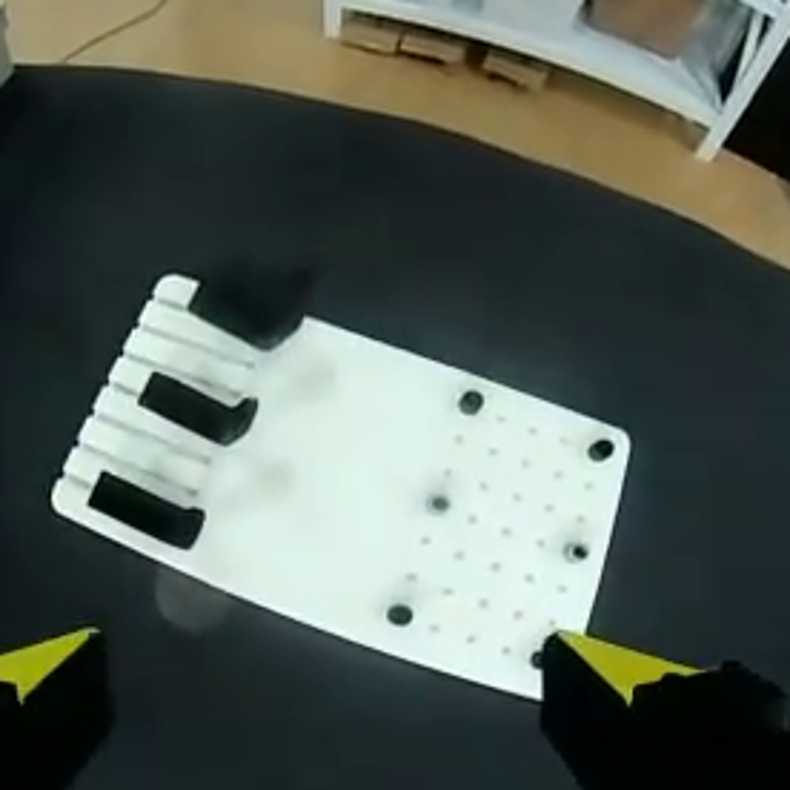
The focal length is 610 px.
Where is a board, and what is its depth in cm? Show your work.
Location: (445, 539)
Edges: (297, 620), (392, 347)
Size in pixels = sqrt((392 - 297)**2 + (620 - 347)**2) = 289 px
Real size ~ 15.7 cm
Distance from the camera = focal length * real size / size in pixels = 610 * 15.7 / 289 = 33.1 cm
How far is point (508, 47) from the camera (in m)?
1.342
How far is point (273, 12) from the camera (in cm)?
155.6
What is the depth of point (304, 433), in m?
0.323
